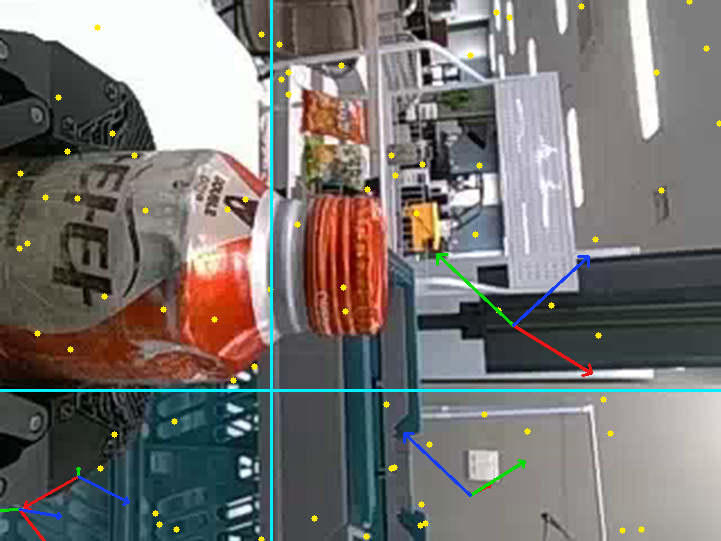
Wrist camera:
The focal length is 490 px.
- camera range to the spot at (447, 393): 221 cm
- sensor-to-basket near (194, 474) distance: 27 cm
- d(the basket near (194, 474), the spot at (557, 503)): 218 cm
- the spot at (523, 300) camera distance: 147 cm
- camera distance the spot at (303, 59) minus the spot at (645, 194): -268 cm
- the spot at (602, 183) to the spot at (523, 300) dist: 425 cm
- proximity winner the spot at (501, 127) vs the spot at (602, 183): the spot at (501, 127)
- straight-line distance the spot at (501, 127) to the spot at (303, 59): 66 cm
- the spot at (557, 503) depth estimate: 206 cm
